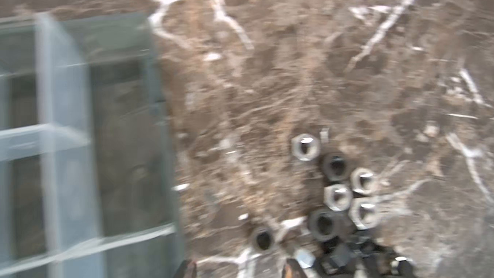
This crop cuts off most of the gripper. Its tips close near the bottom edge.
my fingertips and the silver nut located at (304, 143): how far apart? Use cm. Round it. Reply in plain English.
14 centimeters, roughly.
